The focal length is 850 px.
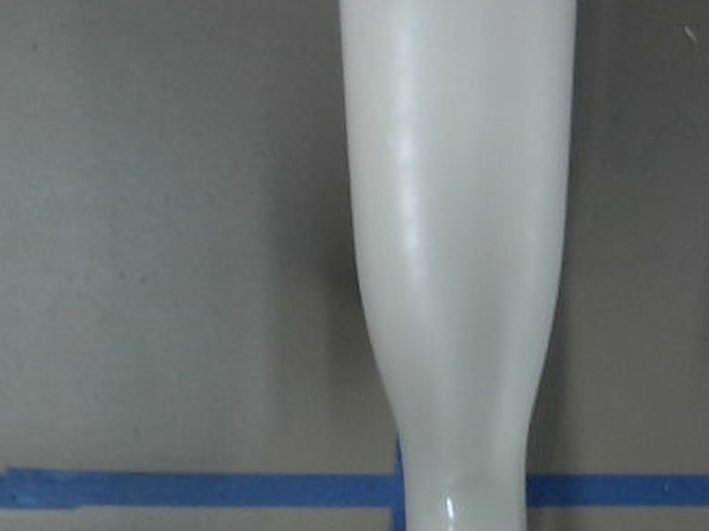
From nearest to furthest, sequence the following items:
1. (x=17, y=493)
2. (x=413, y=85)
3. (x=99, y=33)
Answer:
(x=413, y=85)
(x=99, y=33)
(x=17, y=493)

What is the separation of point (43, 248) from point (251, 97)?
59 mm

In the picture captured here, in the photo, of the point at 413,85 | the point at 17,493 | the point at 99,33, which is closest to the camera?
the point at 413,85

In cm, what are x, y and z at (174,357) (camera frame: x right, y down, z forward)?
(-4.3, 2.2, 20.6)

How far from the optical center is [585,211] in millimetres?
204

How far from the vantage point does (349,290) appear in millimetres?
204

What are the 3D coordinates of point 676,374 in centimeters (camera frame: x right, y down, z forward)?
(8.4, 2.8, 21.7)

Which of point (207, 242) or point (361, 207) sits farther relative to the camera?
point (207, 242)

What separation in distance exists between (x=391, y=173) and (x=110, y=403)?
0.10 metres

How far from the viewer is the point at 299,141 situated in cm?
19.4

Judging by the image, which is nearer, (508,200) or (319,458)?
(508,200)

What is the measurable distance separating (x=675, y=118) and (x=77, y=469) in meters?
0.17

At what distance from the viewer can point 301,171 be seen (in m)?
0.20

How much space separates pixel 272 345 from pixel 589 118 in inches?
3.65

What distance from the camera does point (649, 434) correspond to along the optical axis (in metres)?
0.22

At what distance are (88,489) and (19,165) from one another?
8.2 cm

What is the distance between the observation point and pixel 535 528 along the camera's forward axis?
22.7cm

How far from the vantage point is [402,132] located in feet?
0.46

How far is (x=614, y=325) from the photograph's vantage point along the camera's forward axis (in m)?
0.21

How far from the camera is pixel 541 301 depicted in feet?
0.49

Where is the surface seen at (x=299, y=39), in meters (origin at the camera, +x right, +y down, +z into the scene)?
(-0.012, -0.049, 0.187)

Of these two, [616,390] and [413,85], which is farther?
[616,390]

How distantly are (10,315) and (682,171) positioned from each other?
16.3cm
